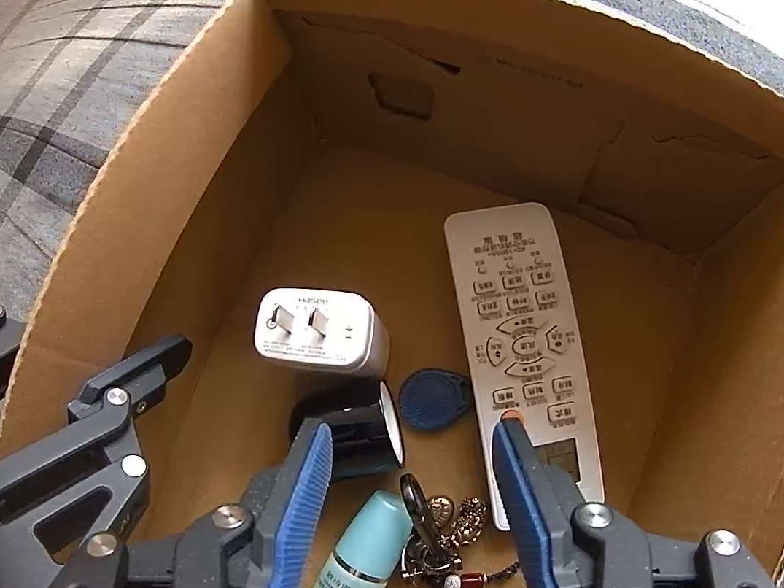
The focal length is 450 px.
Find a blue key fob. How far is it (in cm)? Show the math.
Pixel: (434, 397)
Edge pixels: (432, 368), (439, 430)
Span in pixels = sqrt((439 - 432)^2 + (430 - 368)^2) = 62 px
Real span: about 2.7 cm
Distance from the camera = focal length * real span / span in pixels = 450 * 2.7 / 62 = 19.6 cm
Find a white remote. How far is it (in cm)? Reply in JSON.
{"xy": [521, 349], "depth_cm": 17.2}
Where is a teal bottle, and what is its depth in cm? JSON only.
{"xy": [354, 567], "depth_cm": 15.4}
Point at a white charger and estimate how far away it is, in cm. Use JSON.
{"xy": [317, 330], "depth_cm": 15.2}
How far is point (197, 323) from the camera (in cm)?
18.6
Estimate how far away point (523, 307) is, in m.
0.175
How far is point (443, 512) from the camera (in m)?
0.173
